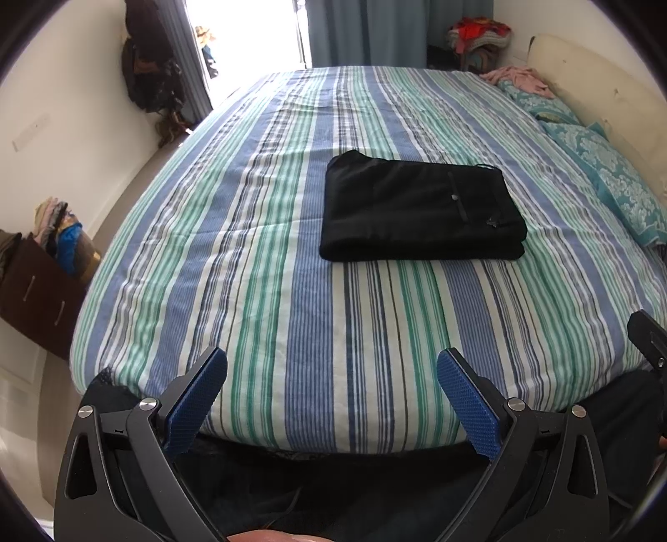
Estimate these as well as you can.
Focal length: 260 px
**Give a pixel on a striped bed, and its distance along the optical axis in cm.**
(291,313), 31.3 centimetres

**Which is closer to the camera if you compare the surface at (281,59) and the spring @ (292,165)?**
can't see any spring

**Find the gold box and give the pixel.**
not in the image

